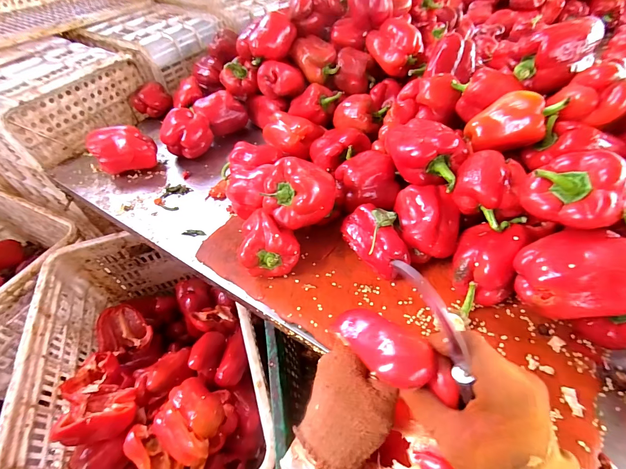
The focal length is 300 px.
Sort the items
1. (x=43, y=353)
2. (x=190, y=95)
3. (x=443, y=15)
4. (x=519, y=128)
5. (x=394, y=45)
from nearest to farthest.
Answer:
(x=519, y=128) → (x=43, y=353) → (x=394, y=45) → (x=190, y=95) → (x=443, y=15)

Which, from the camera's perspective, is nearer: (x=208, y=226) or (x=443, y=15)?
(x=208, y=226)

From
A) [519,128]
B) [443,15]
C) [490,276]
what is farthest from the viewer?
[443,15]

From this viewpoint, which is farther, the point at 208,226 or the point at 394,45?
the point at 394,45

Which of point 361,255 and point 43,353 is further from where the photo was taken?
point 43,353

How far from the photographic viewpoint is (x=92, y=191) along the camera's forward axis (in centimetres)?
56.0

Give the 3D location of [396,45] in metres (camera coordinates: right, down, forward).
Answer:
(0.165, -0.376, 0.585)

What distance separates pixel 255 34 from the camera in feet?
1.879

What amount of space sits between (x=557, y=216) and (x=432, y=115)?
0.265m

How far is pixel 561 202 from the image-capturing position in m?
0.312

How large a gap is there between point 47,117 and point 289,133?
1.611 ft

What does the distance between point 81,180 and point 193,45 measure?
45.7 cm

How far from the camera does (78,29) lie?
746 mm

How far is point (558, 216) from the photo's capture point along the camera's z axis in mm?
310

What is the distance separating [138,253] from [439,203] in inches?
25.49

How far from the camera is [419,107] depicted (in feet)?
1.650

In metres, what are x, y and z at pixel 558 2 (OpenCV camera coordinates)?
(0.774, -0.732, 0.930)

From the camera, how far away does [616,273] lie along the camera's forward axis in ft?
0.934

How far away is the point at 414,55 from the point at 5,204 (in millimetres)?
1050

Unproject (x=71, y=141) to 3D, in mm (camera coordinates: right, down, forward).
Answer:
(-528, -202, 645)

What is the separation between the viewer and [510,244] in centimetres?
36.3

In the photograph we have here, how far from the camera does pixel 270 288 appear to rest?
0.418 meters

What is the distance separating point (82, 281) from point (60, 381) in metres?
0.204
